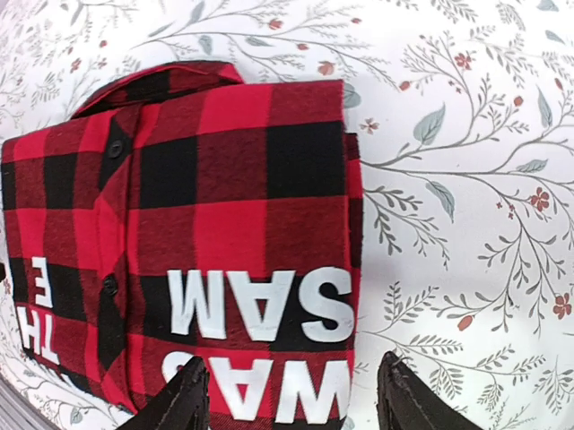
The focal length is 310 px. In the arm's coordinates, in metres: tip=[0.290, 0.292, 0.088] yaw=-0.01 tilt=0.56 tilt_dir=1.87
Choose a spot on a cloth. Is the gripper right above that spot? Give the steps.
Cloth: pixel (184, 217)
Going straight down, the gripper lands at: (310, 331)
Offset right in the image ≈ -0.066 m
Offset up in the image ≈ 0.057 m
Image right, in the arm's axes = (cos(yaw), sin(yaw)) = (cos(-0.01), sin(-0.01)) = (1.000, -0.010)
Image up, in the arm's axes = (-sin(yaw), cos(yaw)) = (0.010, 1.000)
Move = offset right * image right + offset up * image up = -0.066 * (1.000, -0.010) + 0.057 * (0.010, 1.000) = (-0.065, 0.058) m
Target = tip + move = (0.290, 0.292) + (-0.065, 0.058) = (0.225, 0.350) m
Distance to move = sqrt((-0.065)^2 + 0.058^2) = 0.087 m
Lined up (within 0.02 m)? 0.087 >= 0.02, so no
